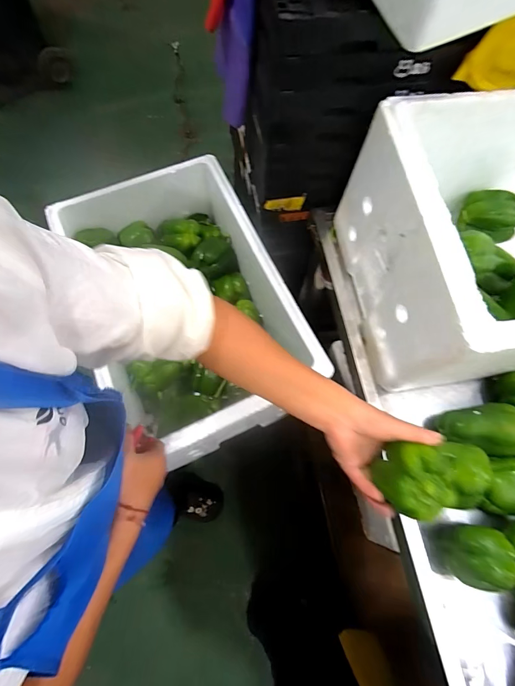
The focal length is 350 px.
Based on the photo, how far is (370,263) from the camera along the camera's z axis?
0.56m

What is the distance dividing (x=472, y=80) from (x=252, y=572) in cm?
132.6

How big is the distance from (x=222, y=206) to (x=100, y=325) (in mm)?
544

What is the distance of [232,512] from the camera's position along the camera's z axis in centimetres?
121.7

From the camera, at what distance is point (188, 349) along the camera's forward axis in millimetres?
362

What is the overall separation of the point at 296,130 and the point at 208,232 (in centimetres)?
35.5

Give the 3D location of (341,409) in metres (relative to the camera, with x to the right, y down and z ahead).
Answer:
(0.090, 0.071, 0.370)

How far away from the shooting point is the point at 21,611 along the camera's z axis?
0.672 feet

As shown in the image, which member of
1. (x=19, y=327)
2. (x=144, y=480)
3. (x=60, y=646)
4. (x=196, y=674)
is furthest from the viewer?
(x=196, y=674)

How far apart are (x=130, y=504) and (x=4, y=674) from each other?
198mm

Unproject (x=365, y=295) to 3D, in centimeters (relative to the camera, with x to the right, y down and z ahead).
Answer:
(18.6, -8.1, 59.6)

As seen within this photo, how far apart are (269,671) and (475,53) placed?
1478 mm

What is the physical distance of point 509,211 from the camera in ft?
1.96

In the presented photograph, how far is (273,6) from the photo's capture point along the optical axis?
41.7 cm

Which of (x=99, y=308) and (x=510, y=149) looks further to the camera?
(x=510, y=149)

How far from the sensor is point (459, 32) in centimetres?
35.4

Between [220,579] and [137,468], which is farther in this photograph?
[220,579]

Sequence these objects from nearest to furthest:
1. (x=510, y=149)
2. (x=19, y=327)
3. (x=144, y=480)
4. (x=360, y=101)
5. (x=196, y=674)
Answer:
(x=19, y=327), (x=144, y=480), (x=360, y=101), (x=510, y=149), (x=196, y=674)

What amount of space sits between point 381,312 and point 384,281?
1.86 inches

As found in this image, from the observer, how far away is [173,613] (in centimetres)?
110.2

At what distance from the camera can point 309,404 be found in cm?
37.5

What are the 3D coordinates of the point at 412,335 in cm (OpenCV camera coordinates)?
(20.3, -1.0, 45.4)
